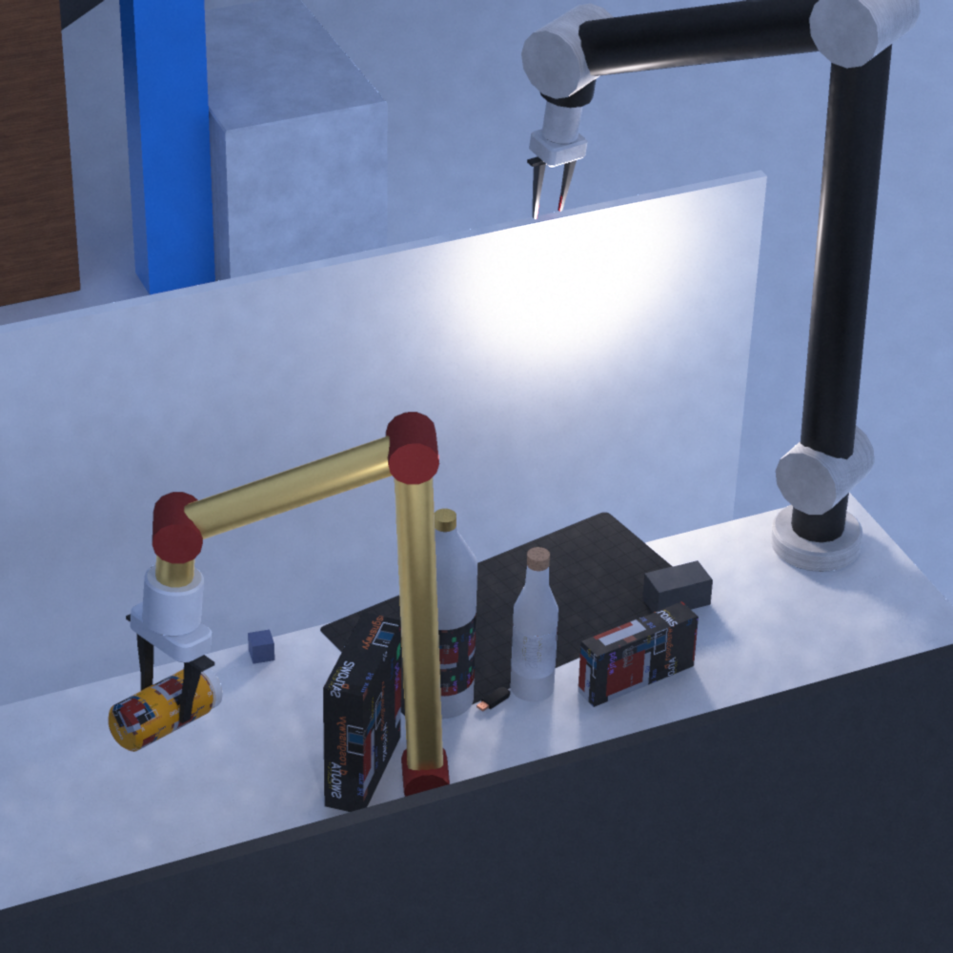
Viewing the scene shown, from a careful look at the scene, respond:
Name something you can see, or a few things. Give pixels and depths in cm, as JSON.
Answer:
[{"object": "jar", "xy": [160, 710], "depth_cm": 323.4}]

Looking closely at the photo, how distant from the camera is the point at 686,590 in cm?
380.5

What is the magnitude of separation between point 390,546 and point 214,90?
1.736 meters

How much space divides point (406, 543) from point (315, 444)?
3.082ft

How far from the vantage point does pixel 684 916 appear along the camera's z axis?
11.001ft

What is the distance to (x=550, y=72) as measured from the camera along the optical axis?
3.768 m

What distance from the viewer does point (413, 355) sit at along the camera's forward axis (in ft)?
13.225

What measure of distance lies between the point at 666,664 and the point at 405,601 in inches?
24.53

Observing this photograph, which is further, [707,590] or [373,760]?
[707,590]

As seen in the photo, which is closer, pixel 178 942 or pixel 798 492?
pixel 178 942

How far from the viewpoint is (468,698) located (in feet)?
11.920

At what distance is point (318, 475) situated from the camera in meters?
3.076

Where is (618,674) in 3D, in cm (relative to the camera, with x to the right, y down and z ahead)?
(19.3, 26.8, 364.8)

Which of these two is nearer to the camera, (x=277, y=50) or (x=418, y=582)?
(x=418, y=582)

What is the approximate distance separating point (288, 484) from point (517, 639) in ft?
2.070

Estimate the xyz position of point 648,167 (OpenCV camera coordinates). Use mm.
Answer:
(401, -720, 6257)

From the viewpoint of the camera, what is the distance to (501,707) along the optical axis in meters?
3.651

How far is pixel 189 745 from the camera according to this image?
140.71 inches
